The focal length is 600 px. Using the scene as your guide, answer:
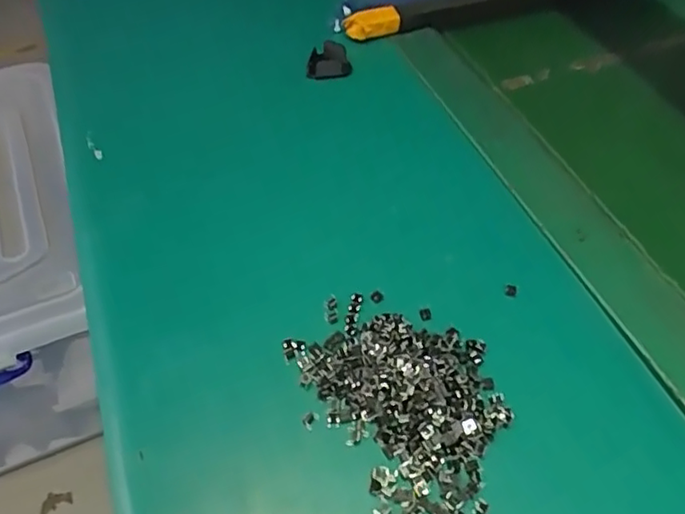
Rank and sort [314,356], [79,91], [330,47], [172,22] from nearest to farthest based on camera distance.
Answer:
[314,356]
[330,47]
[172,22]
[79,91]

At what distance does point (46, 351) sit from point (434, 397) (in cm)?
84.8

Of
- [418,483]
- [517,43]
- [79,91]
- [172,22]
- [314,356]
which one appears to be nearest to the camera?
[418,483]

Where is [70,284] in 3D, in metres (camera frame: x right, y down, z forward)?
(-0.369, 0.037, 0.805)

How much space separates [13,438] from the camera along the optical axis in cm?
99.7

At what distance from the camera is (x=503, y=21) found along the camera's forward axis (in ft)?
1.99

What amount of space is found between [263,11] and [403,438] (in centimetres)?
66.5

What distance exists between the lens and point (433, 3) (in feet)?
1.88

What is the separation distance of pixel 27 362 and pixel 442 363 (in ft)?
2.20

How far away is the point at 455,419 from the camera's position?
0.32 metres

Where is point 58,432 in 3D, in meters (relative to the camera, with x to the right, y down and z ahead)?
(-0.485, 0.301, 1.018)

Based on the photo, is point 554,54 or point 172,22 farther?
point 172,22

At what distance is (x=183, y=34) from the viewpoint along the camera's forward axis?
0.82m

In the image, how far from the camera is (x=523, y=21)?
61.2 cm

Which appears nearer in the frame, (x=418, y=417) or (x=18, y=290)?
(x=418, y=417)

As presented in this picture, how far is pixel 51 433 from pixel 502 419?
928mm

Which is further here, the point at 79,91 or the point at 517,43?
the point at 79,91

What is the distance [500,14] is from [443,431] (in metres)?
0.45

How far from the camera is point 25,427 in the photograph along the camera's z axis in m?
0.98

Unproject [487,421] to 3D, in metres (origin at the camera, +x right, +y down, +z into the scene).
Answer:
(0.078, 0.088, 0.320)

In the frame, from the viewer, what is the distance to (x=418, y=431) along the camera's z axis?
12.35 inches

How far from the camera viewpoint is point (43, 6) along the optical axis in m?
0.69

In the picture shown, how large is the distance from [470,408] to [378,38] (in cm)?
38.1
